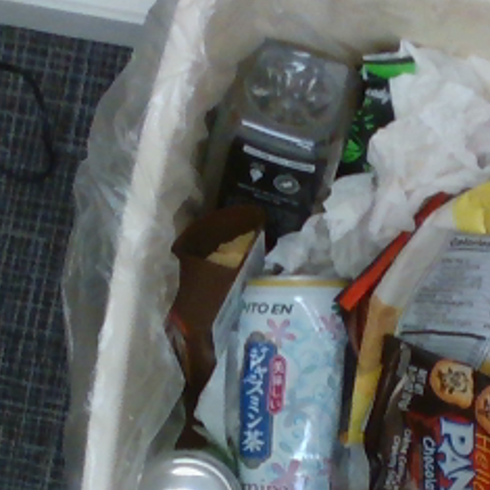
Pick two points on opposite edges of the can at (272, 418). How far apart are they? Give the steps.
True size ≈ 5.0 cm
Endpoints: (236, 416), (338, 422)
Size in the image = √((338 − 236)² + (422 − 416)²) = 102 px
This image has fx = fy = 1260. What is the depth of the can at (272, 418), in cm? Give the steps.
Depth = focal length × true size / size in the image = 1260 × 5.0 / 102 = 61.8 cm
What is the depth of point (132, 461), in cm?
57.1
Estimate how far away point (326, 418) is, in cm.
60.9
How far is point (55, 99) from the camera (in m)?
0.96
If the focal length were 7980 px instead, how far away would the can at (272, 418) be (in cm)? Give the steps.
Depth = focal length × true size / size in the image = 7980 × 5.0 / 102 = 391.2 cm
